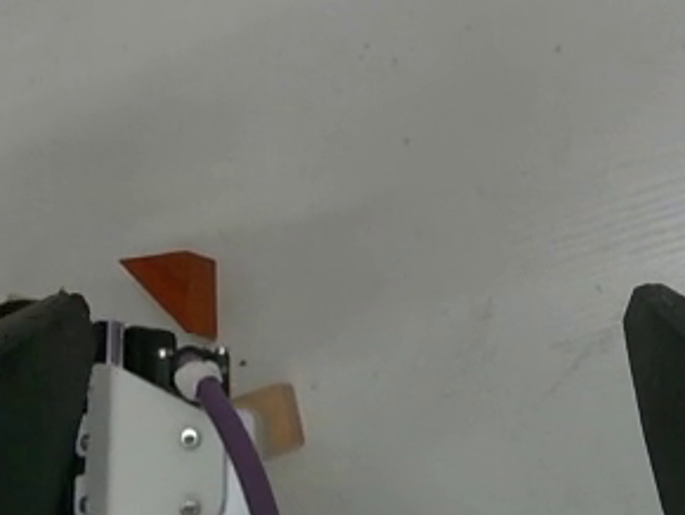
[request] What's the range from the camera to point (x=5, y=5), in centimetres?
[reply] 59 centimetres
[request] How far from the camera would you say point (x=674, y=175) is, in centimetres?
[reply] 41 centimetres
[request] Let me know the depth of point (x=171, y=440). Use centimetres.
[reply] 28 centimetres
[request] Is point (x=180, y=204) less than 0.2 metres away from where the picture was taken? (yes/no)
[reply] no
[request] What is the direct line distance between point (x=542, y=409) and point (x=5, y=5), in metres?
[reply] 0.42 metres
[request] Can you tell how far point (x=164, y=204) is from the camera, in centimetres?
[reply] 52 centimetres
